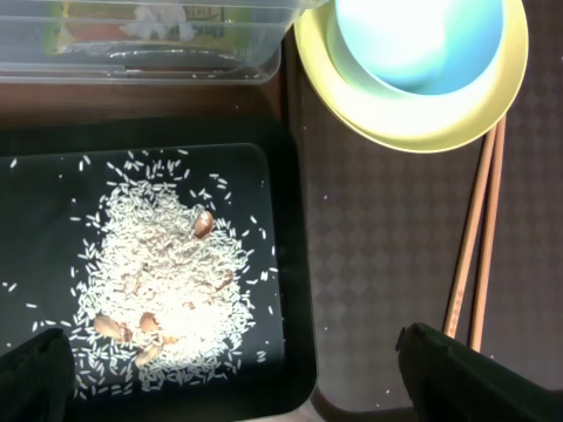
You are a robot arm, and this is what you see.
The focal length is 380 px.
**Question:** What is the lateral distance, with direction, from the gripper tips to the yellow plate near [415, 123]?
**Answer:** Right 14.1 centimetres

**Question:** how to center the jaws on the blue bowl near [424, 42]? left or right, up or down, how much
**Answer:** Right 15.1 centimetres and up 6.1 centimetres

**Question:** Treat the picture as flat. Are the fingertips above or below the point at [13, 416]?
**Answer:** Above

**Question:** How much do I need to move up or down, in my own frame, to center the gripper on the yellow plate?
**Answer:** Up 0.5 centimetres

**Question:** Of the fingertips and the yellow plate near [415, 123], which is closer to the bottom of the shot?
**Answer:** The fingertips

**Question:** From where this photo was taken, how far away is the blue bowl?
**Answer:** 29.8 centimetres

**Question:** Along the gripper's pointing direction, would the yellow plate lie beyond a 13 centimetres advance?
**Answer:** Yes

